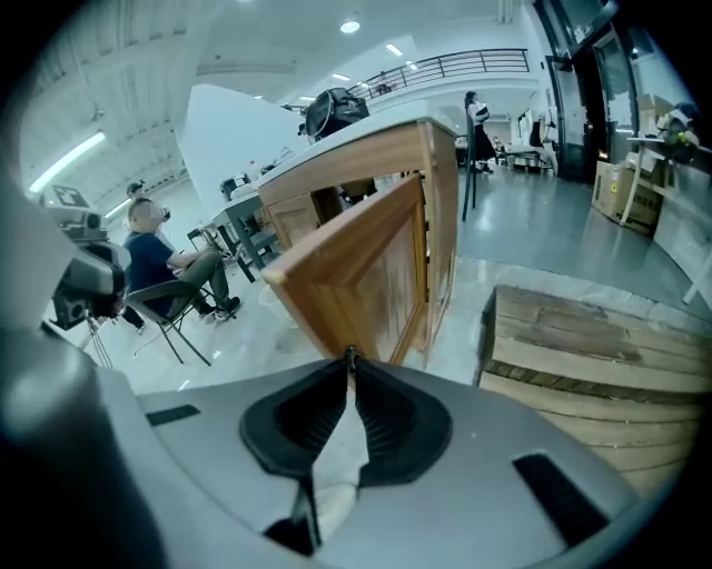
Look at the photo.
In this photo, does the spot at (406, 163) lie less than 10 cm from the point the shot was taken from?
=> no
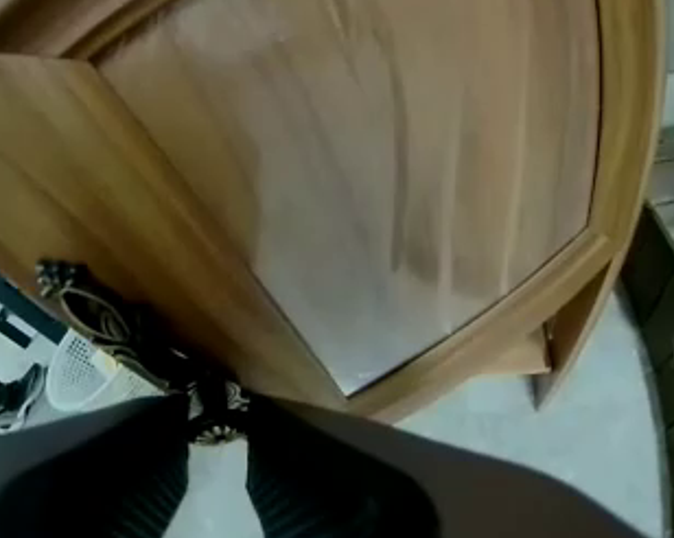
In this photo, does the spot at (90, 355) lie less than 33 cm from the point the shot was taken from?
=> no
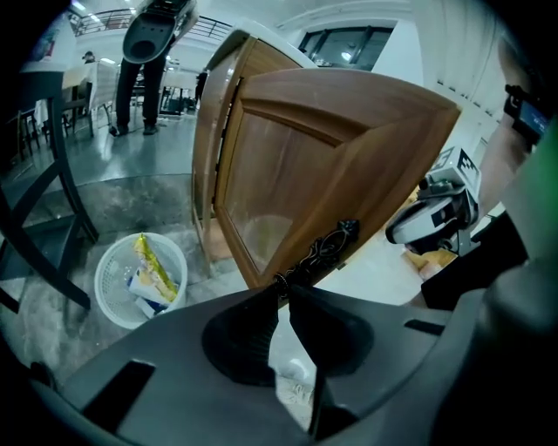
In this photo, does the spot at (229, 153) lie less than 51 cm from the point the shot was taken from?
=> yes
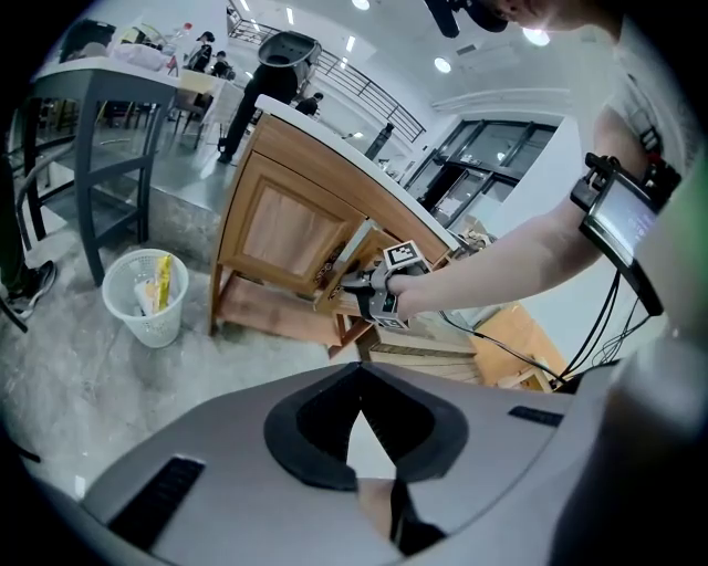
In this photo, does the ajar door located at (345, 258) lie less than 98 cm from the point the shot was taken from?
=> yes
